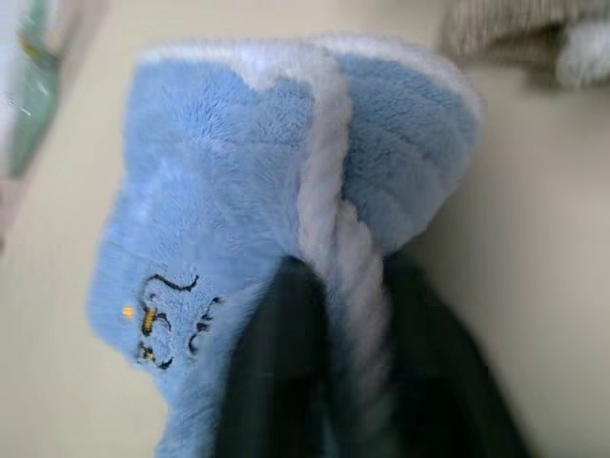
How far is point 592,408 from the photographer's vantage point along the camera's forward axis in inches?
3.37

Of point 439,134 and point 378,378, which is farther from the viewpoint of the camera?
point 439,134

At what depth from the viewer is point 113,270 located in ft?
0.505

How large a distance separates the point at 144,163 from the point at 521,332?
5.24 inches

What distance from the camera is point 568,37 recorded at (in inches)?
3.87

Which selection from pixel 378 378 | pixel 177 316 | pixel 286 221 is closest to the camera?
pixel 378 378

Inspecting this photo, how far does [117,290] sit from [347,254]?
11.6 centimetres

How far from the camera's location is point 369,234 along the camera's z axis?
7.6 centimetres

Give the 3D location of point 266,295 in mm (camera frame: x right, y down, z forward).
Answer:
(-6, 12, 70)

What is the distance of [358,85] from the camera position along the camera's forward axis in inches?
3.40

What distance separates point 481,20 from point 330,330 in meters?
0.103

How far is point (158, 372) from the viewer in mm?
131

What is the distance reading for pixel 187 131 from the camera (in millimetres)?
116

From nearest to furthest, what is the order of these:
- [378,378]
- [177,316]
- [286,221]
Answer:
[378,378] → [286,221] → [177,316]

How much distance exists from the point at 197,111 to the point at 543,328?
11.1 cm

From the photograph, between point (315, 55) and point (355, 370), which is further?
point (315, 55)

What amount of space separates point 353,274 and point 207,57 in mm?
78

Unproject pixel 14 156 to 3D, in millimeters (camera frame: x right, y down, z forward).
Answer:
(-332, -85, 433)

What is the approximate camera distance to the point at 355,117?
0.280ft

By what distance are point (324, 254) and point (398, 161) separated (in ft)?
0.098

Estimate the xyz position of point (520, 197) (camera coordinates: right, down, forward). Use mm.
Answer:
(59, -8, 99)

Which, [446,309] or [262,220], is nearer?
[446,309]

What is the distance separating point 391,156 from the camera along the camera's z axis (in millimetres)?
85
